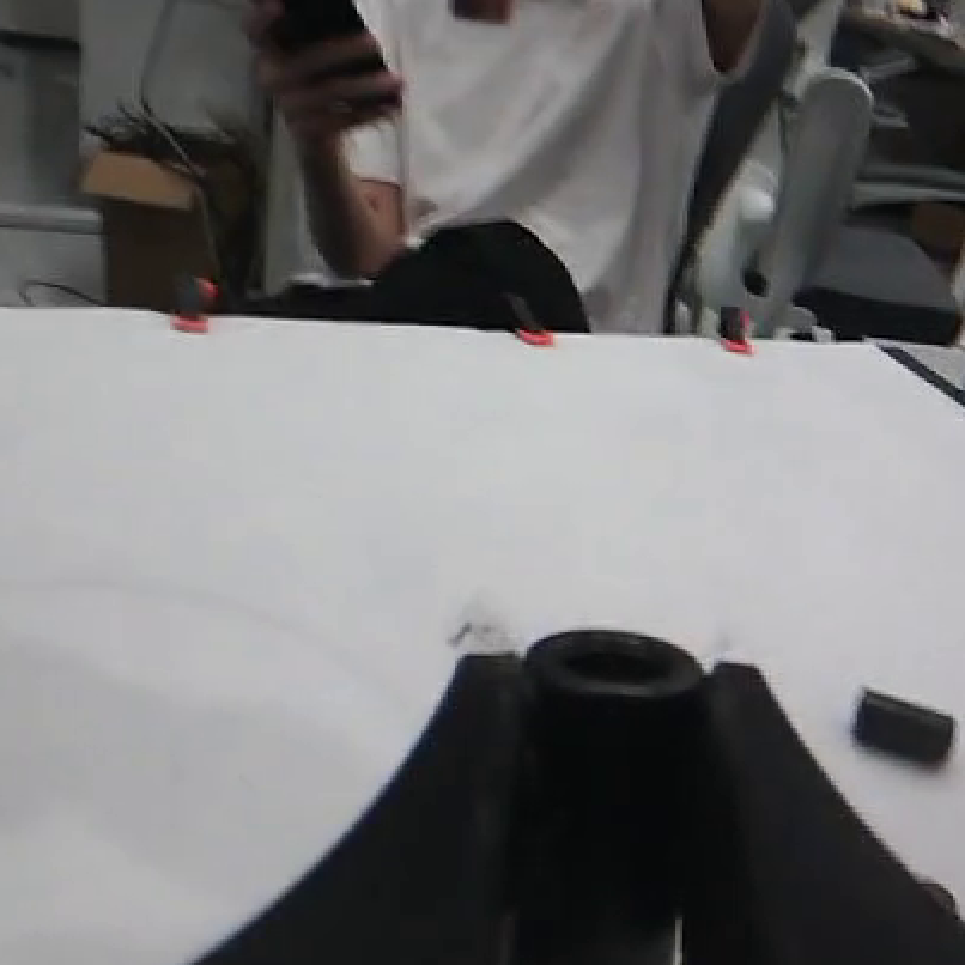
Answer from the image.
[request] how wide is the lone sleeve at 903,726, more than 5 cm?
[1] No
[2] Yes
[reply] [1] No
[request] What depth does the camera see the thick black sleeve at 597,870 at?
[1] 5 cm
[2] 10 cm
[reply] [2] 10 cm
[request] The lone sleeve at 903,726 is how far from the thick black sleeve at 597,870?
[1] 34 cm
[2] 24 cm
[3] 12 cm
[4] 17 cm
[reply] [1] 34 cm
